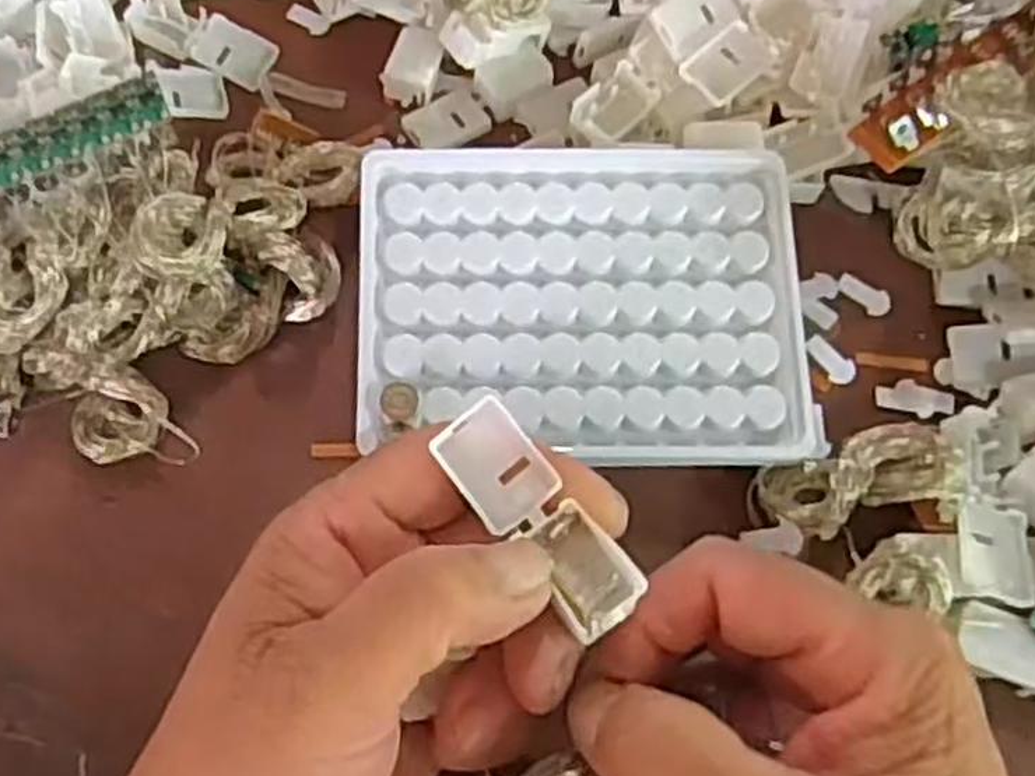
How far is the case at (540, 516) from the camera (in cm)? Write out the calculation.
Edges: (454, 420), (623, 623)
Real span ≈ 5.8 cm
Span in the image = sqrt((623 - 454)^2 + (623 - 420)^2) = 264 px
Focal length ≈ 1010 px
Depth = focal length * real span / span in the image = 1010 * 5.8 / 264 = 22.2 cm
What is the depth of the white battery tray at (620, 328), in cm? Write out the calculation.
Edges: (359, 308), (801, 308)
Real span ≈ 13.2 cm
Span in the image = 801 - 359 = 442 px
Depth = focal length * real span / span in the image = 1010 * 13.2 / 442 = 30.2 cm
